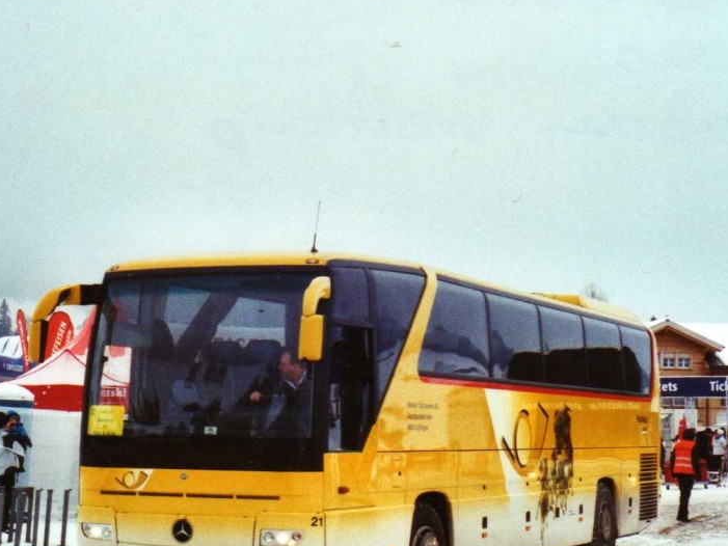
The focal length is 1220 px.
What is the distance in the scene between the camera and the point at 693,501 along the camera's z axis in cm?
3262

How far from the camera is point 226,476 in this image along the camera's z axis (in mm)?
10219

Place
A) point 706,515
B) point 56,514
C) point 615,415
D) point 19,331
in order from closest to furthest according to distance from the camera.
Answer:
point 615,415
point 56,514
point 706,515
point 19,331

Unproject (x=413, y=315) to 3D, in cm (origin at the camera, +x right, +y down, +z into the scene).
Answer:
(47, 40, 1156)

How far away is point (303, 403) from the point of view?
33.5 feet

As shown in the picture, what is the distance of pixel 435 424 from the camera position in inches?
470

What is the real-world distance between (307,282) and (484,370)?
10.5ft

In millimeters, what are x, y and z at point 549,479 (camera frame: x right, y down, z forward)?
(2291, 2547, 15165)

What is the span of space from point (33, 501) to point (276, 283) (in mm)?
8421

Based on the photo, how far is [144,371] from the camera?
10606mm

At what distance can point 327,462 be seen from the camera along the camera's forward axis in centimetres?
1017

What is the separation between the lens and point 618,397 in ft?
58.5

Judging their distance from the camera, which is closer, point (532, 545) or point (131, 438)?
point (131, 438)

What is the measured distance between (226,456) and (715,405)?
71.4 meters

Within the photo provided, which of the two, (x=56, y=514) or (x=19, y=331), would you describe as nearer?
(x=56, y=514)

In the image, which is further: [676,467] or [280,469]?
[676,467]

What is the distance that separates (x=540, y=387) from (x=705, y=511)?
15.1 m

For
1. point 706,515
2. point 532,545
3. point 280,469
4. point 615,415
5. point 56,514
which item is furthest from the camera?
point 706,515

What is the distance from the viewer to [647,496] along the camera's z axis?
63.1ft

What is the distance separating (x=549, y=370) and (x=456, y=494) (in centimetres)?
322

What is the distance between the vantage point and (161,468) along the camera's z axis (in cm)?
1041

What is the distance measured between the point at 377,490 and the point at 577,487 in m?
6.10

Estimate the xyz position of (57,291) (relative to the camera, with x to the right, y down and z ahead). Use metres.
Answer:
(-2.86, 0.17, 11.31)
